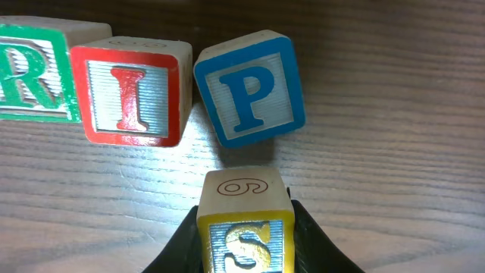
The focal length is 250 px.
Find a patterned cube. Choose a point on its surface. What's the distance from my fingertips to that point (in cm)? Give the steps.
Where the fingertips would meet: pixel (239, 225), depth: about 9.5 cm
Patterned cube: pixel (246, 68), depth: about 7.1 cm
Ahead = object depth - fingertip depth = 7.1 - 9.5 = -2.4 cm
Right of the fingertips: about 0.2 cm
Down from the fingertips: about -5.4 cm
Total distance = sqrt(ahead^2 + right^2 + down^2) = sqrt((-2.4)^2 + 0.2^2 + (-5.4)^2) = 5.9 cm
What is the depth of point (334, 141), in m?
0.12
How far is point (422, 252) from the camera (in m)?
0.16
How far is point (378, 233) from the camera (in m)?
0.15
